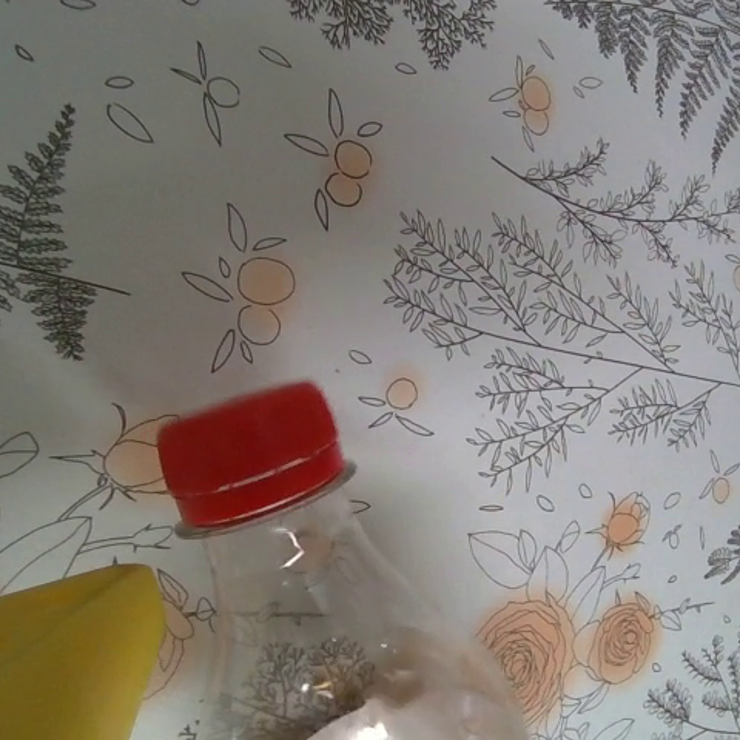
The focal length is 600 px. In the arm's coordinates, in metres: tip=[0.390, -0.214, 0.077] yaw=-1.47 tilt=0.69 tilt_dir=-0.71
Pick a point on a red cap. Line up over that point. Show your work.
Red cap: pixel (245, 458)
Going straight down, the gripper lands at: (330, 515)
Gap right in the picture ≈ -0.022 m
Gap up in the picture ≈ 0.017 m
Picture right, in the arm's axes = (cos(yaw), sin(yaw)) = (cos(-1.47), sin(-1.47)) = (0.101, -0.995)
Picture up, in the arm's axes = (-sin(yaw), cos(yaw)) = (0.995, 0.101)
Move = gap right × picture right + gap up × picture up = -0.022 × (0.101, -0.995) + 0.017 × (0.995, 0.101) = (0.015, 0.024) m
Target = tip + move = (0.390, -0.214) + (0.015, 0.024) = (0.405, -0.190) m
Length of the move = √(0.015² + 0.024²) = 0.028 m
Lined up already (within 0.02 m)? 0.028 ≥ 0.02, so no
